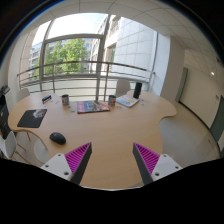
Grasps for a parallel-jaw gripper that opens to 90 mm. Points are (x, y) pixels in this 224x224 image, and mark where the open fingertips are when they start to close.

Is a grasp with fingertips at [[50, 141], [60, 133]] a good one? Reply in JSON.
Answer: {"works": true}

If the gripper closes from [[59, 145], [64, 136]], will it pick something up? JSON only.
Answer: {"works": true}

